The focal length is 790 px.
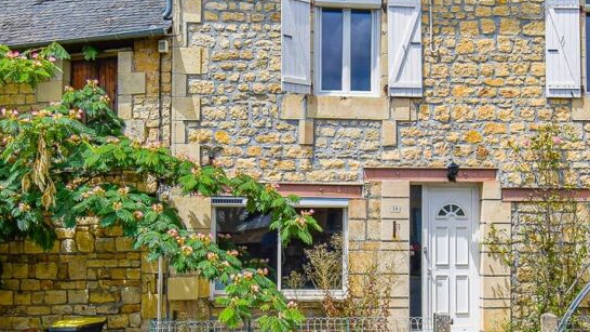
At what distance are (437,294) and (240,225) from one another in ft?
9.28

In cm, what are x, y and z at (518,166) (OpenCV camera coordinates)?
(302, 0, 1068)

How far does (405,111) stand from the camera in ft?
35.1

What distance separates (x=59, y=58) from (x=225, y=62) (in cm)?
220

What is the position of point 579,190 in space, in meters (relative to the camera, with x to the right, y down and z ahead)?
(3.86, 0.34, 10.67)

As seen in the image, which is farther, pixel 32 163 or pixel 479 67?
pixel 479 67

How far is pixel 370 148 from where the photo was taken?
10.7m

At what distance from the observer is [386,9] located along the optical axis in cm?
1086

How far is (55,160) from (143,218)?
1.32 m

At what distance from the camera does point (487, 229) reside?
34.7 feet

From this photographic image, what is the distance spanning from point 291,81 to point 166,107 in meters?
1.69

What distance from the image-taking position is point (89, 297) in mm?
10537

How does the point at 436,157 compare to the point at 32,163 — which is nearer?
the point at 32,163

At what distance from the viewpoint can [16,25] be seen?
12.0 meters

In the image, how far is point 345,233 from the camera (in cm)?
1053

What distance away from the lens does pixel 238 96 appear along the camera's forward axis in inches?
417

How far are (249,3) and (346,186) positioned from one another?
2755mm

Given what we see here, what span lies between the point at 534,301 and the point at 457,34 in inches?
147

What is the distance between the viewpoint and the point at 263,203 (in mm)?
9219

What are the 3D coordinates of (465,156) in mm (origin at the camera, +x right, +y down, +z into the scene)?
(2300, -126, 10688)

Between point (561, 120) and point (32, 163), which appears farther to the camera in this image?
point (561, 120)
